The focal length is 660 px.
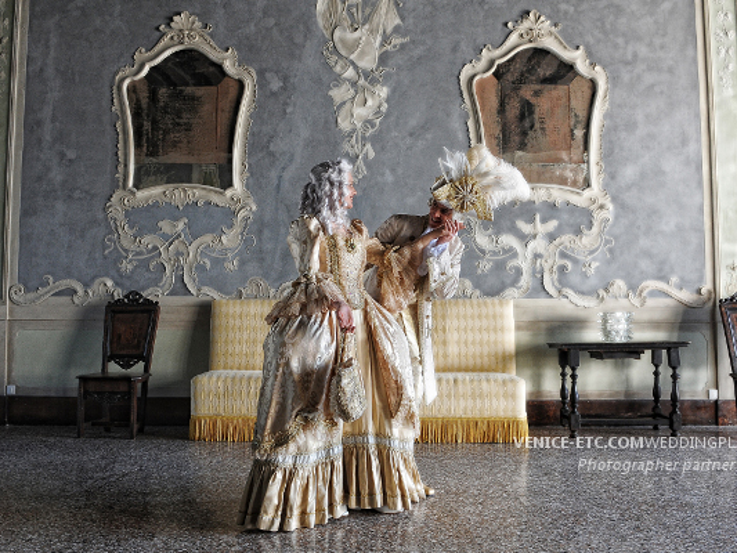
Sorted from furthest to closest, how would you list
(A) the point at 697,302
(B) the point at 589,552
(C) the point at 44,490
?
(A) the point at 697,302, (C) the point at 44,490, (B) the point at 589,552

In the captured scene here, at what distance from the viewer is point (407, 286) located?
3.11 meters

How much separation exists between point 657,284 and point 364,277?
364 centimetres

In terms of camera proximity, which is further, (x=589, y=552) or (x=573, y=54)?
(x=573, y=54)

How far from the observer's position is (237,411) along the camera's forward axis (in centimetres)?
507

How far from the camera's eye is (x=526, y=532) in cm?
260

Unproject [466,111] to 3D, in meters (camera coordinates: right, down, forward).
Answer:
(0.88, -1.48, 5.88)

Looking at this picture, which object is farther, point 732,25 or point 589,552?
point 732,25

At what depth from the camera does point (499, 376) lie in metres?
5.06

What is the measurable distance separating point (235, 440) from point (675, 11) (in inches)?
210

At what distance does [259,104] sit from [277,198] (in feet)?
2.88

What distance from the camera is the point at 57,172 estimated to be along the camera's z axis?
607 cm

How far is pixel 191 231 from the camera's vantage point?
5.94 meters

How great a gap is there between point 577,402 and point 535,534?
2693mm

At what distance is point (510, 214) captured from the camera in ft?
19.1

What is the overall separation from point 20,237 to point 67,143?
3.13ft

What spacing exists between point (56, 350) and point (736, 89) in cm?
652

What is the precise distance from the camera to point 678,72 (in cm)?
586

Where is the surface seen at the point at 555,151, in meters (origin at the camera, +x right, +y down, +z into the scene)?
(1.67, -1.12, 5.83)

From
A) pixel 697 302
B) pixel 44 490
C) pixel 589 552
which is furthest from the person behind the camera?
pixel 697 302

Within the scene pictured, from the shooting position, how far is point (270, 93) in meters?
6.01

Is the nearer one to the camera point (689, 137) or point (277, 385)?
point (277, 385)

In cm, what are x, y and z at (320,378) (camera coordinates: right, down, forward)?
(-20, 42, 271)
